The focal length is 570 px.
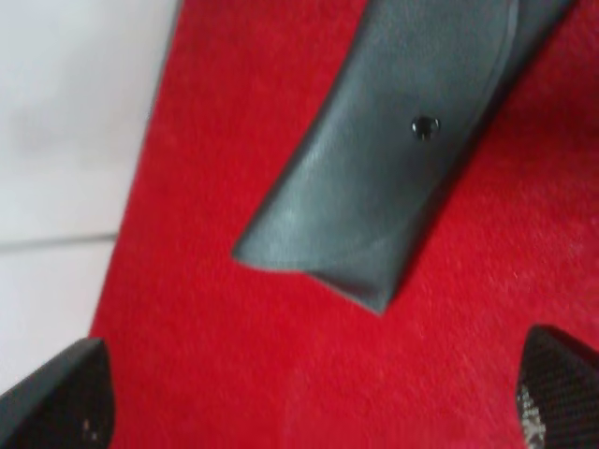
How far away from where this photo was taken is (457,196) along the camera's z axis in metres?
0.220

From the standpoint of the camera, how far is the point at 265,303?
0.264 m

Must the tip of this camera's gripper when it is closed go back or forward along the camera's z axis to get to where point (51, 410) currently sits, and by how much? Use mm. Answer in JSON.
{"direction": "back", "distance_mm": 29}

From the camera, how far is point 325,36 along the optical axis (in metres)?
0.246

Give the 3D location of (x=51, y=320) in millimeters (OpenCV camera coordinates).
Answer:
(-145, 53, 328)

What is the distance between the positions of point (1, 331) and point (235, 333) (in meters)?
0.135

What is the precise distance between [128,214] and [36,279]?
0.199 feet

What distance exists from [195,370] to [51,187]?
119mm

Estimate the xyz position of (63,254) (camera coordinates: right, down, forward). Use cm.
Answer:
(-13.3, 1.5, 31.5)

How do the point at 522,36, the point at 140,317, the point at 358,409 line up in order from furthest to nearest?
the point at 140,317 → the point at 358,409 → the point at 522,36

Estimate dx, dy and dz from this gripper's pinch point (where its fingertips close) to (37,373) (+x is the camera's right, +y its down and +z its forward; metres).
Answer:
(-0.050, -0.005, -0.024)

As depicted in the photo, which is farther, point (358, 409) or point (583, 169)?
point (358, 409)

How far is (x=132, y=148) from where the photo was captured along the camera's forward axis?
0.314 m

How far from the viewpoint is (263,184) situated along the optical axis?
0.263 meters

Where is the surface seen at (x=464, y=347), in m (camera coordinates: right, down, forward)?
(0.062, 0.047, 0.223)

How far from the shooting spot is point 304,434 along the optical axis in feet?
0.845

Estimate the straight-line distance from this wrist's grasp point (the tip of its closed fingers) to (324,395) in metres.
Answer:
0.136

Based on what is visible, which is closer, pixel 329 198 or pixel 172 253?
pixel 329 198

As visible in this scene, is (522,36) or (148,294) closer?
(522,36)

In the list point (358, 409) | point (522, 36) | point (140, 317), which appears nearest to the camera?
point (522, 36)

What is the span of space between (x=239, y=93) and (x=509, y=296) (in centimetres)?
15.1

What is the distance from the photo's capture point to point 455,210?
22.1 centimetres

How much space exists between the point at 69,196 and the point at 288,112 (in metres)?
0.132

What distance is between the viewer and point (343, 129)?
0.724ft

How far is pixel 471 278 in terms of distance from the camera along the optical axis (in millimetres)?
219

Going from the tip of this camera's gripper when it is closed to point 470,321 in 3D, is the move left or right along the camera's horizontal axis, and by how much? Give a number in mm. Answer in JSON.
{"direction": "right", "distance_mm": 61}

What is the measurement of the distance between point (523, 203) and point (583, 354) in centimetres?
11.4
